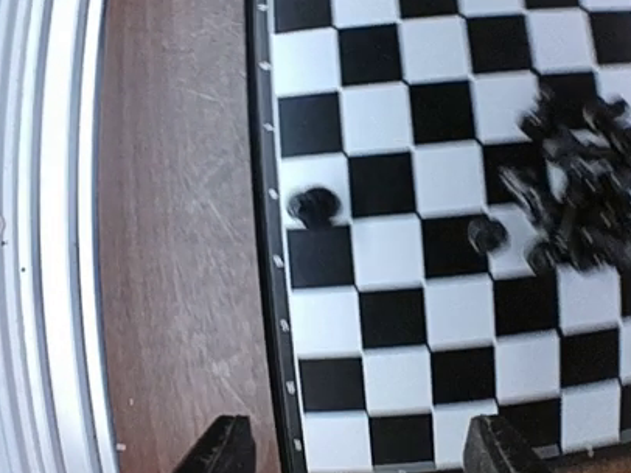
Am I supposed to move up or down in my camera frame to point at the board seen at (375, 58)?
Answer: up
How far forward of the tool tip is the board seen at (375, 58), along the tool axis? In cm, please. Just the number.
Answer: 18.8
Given the gripper's current pointing direction, how far ahead of the fingertips is the rail seen at (34, 184)? In cm, please. Just the number.
Answer: 18.8
How far must the arm move sideways so the gripper is aligned with the board seen at (375, 58)? In cm, please.
Answer: 0.9 right
Is the rail seen at (34, 184) rightward of where the gripper currently is?
Answer: no
